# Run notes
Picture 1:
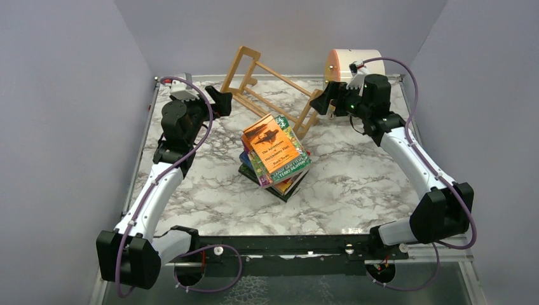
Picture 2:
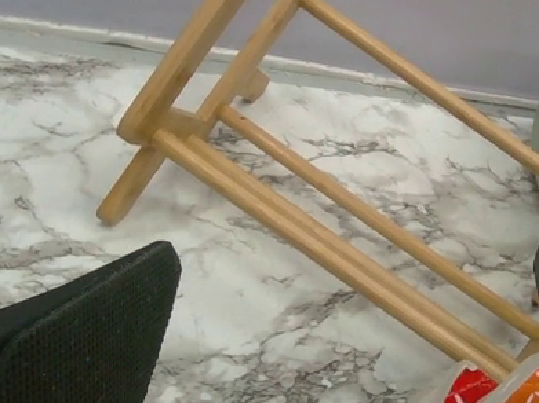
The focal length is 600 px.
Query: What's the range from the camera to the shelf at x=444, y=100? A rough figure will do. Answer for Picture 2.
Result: 0.48 metres
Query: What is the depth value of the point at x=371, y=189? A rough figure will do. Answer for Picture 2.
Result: 0.57 metres
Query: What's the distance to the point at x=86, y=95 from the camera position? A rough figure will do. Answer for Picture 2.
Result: 0.54 metres
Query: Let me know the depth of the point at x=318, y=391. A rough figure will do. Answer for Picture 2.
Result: 0.45 metres
